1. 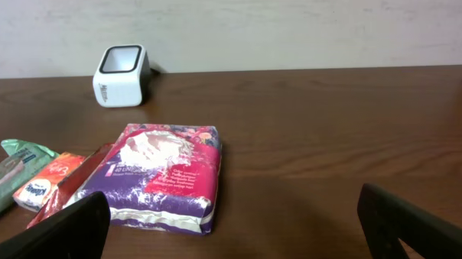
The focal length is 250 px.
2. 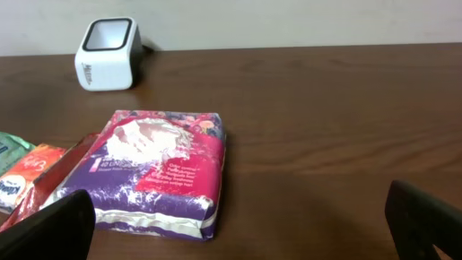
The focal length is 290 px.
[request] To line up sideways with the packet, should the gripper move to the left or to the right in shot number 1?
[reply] left
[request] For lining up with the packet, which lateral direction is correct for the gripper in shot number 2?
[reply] left
